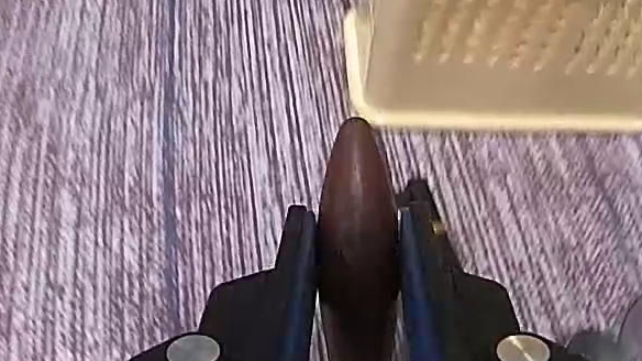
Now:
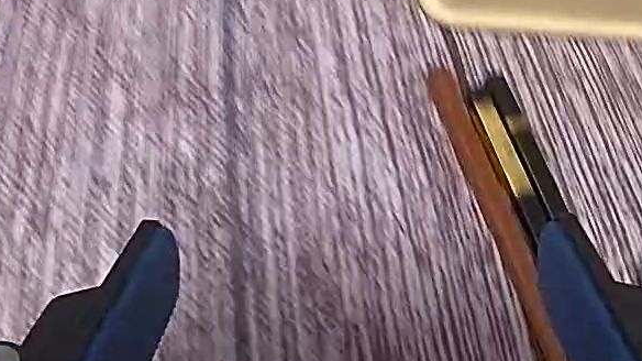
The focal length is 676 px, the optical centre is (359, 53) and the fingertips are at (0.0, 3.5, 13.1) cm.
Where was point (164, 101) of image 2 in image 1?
[110, 210]
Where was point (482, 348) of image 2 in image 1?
out of view
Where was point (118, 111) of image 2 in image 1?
[69, 219]
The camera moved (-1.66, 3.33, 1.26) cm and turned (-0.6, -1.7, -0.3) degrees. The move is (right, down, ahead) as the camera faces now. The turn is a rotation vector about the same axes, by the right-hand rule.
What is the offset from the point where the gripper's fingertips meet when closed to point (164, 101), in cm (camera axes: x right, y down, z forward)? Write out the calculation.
Same point in image 1: (110, 210)
Lens distortion: too large to triangulate
Depth ≈ 19.3 cm
Right of the camera = (x - centre x) · depth / focal length = (164 - 359) · 19.3 / 676 = -5.6 cm
Down from the camera = (y - centre y) · depth / focal length = (101 - 53) · 19.3 / 676 = 1.4 cm
From the fingertips = (right, down, depth) - fingertips = (-5.6, 1.4, 19.3) - (0.0, 3.5, 13.1) = (-5.6, -2.1, 6.2) cm
Between the fingers? no
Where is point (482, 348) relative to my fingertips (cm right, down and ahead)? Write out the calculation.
Same point in image 1: out of view, so can't triangulate
Depth ≈ 15.6 cm
Right of the camera ≈ 3.1 cm
Down from the camera ≈ 7.4 cm
From the fingertips = (right, down, depth) - fingertips = (3.1, 7.4, 15.6) - (0.0, 3.5, 13.1) = (3.1, 3.9, 2.5) cm
Between the fingers? no
